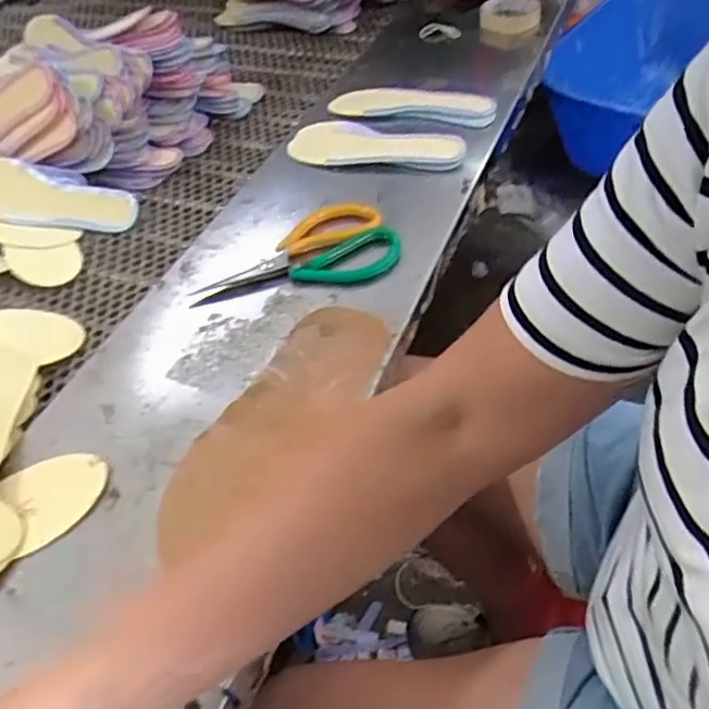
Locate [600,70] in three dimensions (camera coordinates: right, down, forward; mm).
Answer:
(435, -503, 1133)

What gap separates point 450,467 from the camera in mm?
325

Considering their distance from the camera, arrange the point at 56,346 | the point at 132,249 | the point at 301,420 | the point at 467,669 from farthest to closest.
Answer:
the point at 132,249
the point at 56,346
the point at 467,669
the point at 301,420

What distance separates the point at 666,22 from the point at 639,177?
1.186 meters

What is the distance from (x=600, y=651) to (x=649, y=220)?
1.038 feet

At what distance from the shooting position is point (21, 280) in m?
0.636

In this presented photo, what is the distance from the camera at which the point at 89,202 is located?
2.243ft

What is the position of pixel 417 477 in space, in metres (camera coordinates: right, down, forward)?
(0.032, 0.063, 0.328)

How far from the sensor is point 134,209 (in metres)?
0.679

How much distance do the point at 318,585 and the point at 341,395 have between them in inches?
6.80

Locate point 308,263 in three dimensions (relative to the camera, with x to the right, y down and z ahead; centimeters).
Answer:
(-4.2, -8.2, 57.9)

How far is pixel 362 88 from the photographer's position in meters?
0.790

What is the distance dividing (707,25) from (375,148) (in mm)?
986

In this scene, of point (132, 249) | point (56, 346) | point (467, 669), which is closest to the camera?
point (467, 669)

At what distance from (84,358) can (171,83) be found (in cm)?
35.6

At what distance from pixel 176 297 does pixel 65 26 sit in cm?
39.9

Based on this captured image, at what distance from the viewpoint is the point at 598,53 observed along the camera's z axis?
1.115m

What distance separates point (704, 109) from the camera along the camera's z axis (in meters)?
0.231

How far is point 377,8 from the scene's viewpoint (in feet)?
3.134

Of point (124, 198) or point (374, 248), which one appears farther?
point (124, 198)

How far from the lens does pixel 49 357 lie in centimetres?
55.8

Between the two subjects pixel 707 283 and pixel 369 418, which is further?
pixel 369 418
